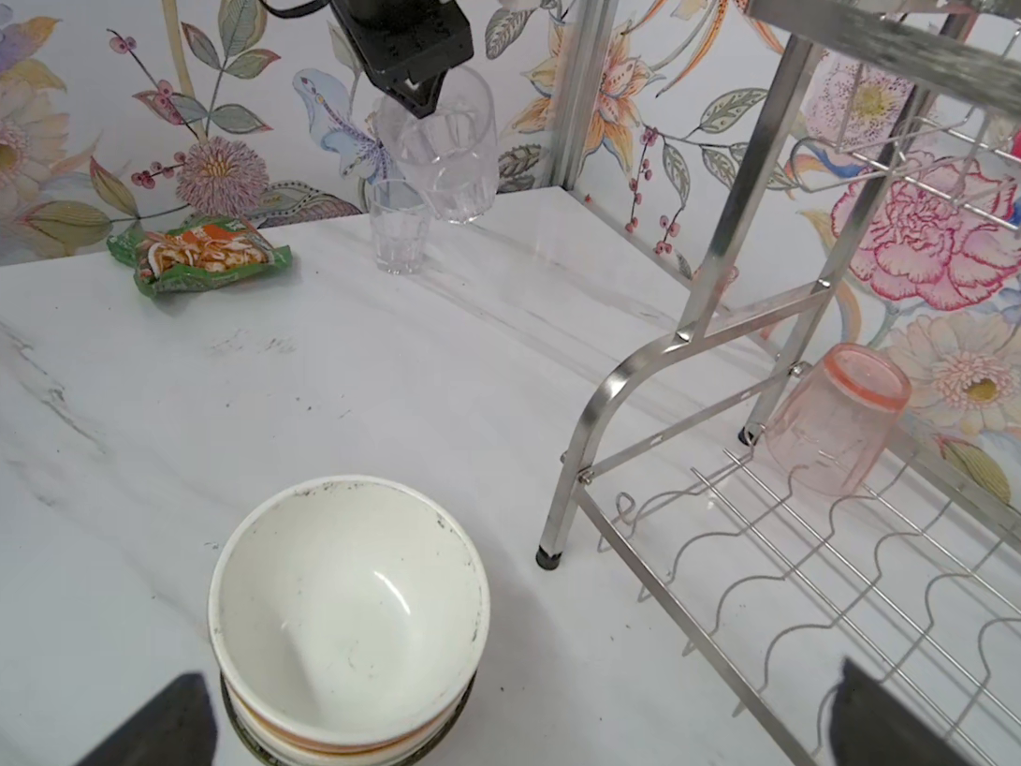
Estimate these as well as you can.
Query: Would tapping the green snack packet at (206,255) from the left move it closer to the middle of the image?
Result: yes
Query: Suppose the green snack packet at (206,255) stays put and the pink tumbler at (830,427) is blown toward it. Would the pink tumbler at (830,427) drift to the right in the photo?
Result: no
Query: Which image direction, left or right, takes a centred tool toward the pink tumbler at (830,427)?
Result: right
